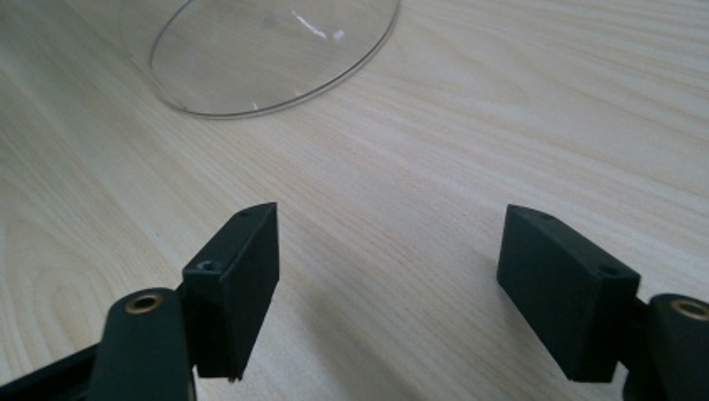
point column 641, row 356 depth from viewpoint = 6 cm
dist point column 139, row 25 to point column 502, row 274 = 25 cm
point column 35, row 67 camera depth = 22 cm
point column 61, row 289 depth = 13 cm
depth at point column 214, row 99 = 17 cm
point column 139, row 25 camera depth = 23 cm
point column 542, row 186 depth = 12 cm
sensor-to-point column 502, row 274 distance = 10 cm
